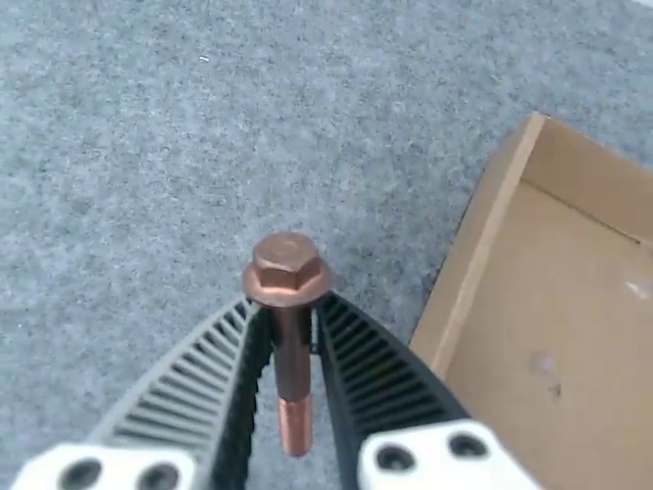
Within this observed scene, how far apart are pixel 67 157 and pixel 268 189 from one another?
0.084 m

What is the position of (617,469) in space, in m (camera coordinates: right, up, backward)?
(0.129, -0.097, -0.197)

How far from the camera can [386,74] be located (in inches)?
9.24

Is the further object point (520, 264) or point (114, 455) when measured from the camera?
point (520, 264)

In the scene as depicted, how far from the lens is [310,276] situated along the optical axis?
0.108m

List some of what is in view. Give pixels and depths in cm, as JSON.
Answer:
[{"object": "grey carpet", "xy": [154, 134], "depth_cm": 20.1}, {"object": "copper bolt", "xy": [288, 277], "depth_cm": 10.4}]

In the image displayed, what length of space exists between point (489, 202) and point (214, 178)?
115mm

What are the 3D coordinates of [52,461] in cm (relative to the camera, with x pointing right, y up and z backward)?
(-4.0, -3.3, -6.9)

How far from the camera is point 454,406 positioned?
0.083 meters

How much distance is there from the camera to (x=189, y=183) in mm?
200

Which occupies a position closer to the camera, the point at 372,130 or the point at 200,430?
the point at 200,430

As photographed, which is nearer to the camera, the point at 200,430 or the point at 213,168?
the point at 200,430

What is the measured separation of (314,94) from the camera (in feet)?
0.730

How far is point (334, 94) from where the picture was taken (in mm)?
225

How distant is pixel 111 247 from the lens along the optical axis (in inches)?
7.43

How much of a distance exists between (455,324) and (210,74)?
0.497 ft

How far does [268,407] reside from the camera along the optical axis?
182 millimetres
